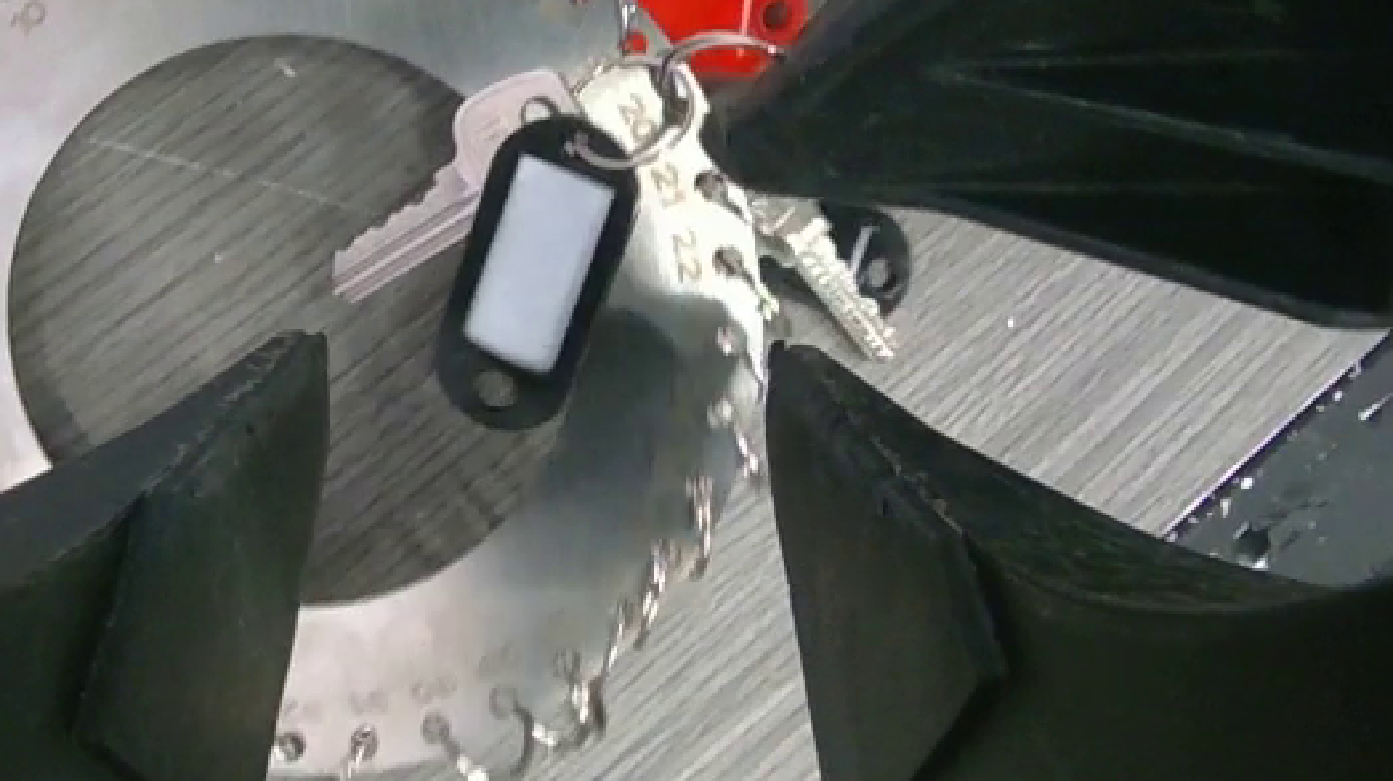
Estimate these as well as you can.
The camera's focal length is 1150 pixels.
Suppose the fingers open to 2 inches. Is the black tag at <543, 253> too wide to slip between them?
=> No.
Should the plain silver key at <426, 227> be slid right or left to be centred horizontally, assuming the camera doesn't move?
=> Right.
